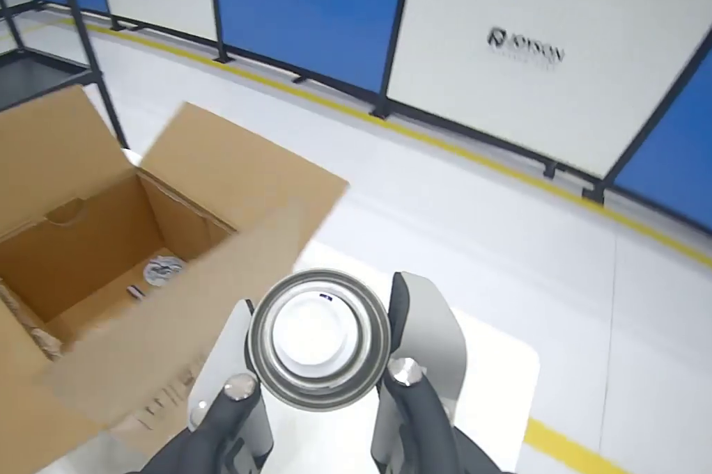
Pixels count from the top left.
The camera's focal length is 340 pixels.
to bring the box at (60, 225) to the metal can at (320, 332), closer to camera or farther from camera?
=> closer
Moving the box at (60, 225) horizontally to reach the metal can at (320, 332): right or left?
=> right
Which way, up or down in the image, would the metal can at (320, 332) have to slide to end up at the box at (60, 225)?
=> up
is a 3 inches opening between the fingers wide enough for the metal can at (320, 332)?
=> yes
